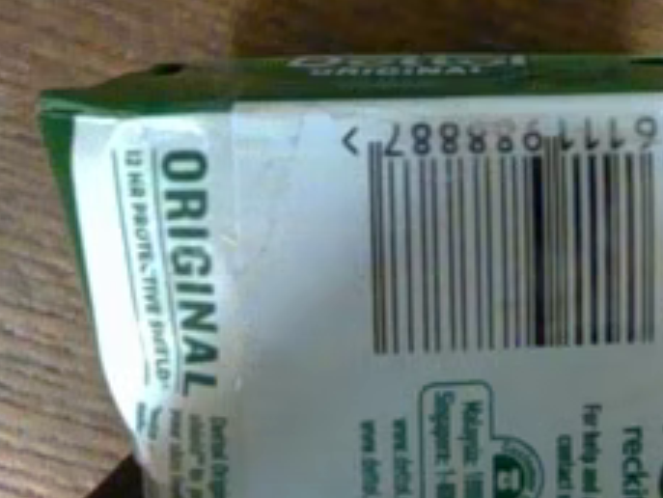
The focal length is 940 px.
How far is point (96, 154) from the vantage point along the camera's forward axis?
0.066m

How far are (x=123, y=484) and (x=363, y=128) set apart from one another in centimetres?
3.8

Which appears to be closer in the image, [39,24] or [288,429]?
[288,429]

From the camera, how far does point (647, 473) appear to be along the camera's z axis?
0.069 metres

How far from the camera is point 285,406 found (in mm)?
69

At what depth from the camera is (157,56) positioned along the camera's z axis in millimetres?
100

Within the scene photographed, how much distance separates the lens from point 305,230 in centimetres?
6.5

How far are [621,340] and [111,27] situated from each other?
0.205 ft

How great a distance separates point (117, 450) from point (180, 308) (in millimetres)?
49

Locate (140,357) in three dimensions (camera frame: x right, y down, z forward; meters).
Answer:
(-0.013, 0.007, 0.070)

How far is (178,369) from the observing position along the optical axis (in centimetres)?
6.9

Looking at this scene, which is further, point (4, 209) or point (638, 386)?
point (4, 209)

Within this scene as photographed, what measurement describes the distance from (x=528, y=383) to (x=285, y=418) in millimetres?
17

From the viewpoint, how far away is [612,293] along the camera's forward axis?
65mm

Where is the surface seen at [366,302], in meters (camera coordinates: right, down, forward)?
(0.003, 0.004, 0.066)

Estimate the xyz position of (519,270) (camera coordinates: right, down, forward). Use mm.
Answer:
(13, 1, 65)

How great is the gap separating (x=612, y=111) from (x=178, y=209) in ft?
0.099

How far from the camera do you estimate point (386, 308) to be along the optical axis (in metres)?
0.066

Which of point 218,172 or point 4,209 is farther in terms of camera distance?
point 4,209

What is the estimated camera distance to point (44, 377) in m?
0.110
